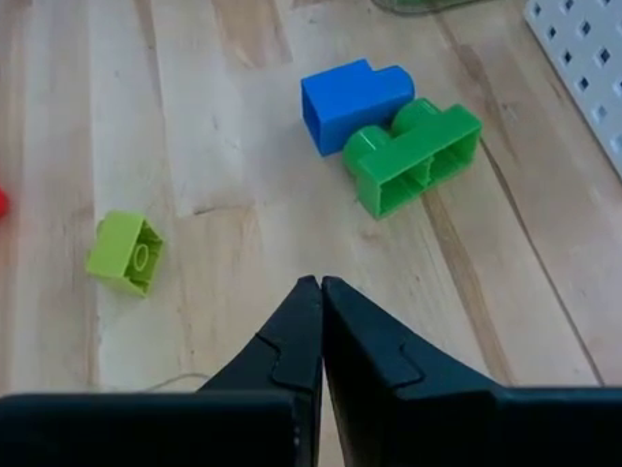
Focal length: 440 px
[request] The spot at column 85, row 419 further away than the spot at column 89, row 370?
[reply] no
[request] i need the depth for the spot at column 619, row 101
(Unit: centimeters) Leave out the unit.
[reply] 22.9
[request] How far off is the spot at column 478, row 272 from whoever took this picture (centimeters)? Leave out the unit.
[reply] 22.4
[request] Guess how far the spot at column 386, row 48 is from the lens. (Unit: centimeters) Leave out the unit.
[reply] 28.6
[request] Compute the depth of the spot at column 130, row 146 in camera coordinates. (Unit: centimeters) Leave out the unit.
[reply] 26.2
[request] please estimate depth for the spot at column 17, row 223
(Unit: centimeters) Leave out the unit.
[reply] 24.3
